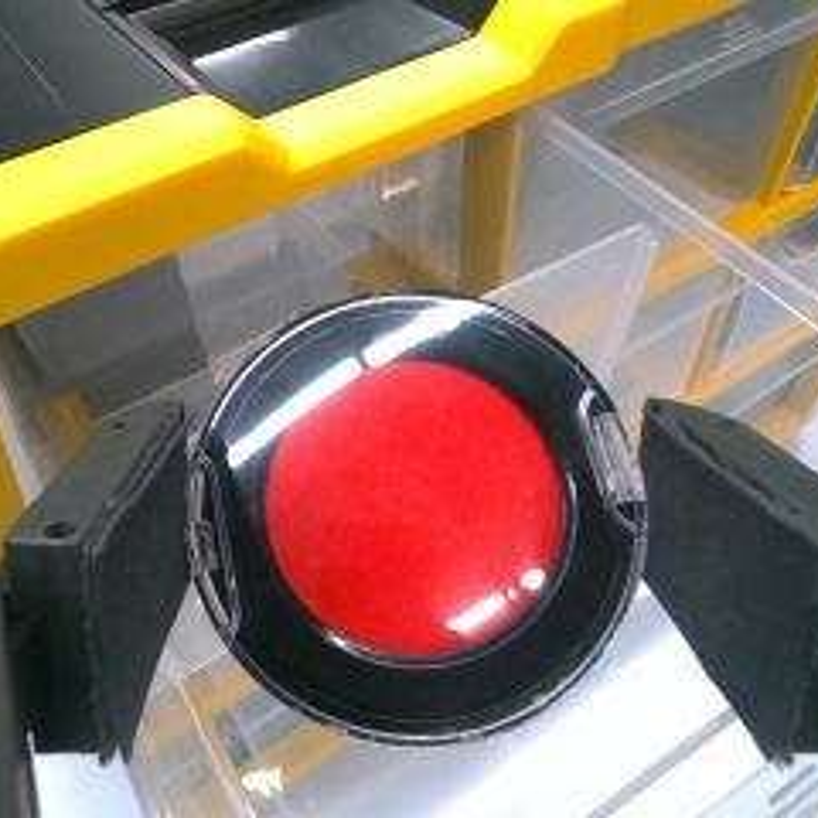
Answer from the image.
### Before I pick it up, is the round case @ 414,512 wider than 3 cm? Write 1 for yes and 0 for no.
1

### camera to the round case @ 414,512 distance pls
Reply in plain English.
I'd estimate 8.2 cm.

